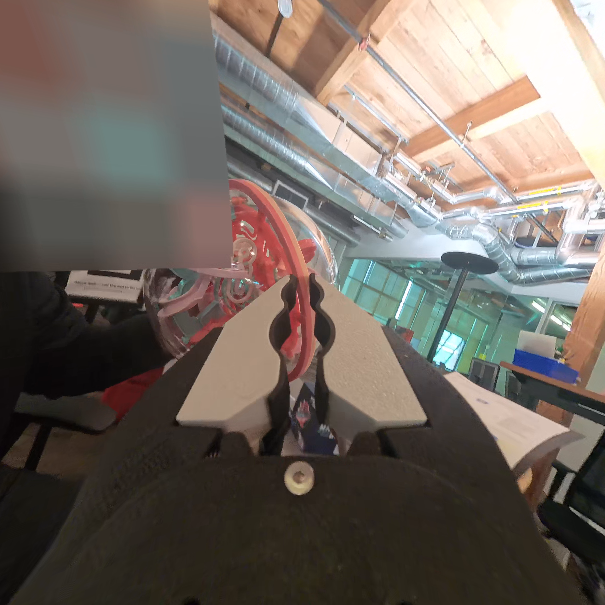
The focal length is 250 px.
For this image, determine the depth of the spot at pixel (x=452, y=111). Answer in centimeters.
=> It's about 258.7 cm away.
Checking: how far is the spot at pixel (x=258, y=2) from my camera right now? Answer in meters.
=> Somewhere near 2.298 m.
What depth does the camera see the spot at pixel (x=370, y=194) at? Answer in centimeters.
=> I'd say 394.6 cm.
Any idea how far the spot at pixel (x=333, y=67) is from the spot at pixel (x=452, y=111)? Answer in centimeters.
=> Around 128.2 cm.
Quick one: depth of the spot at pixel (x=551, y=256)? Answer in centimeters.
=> Around 299.1 cm.
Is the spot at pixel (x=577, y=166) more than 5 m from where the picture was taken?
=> No.
